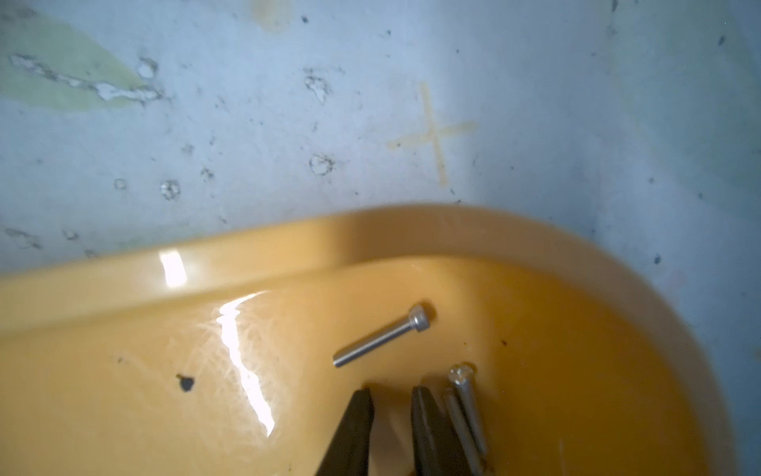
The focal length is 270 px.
For the TCP to aim directly at the screw at pixel x=416, y=319, the required in-plane correction is 11mm right and 24mm up.
Relative to the camera, the screw at pixel x=416, y=319 sits at a depth of 94mm.
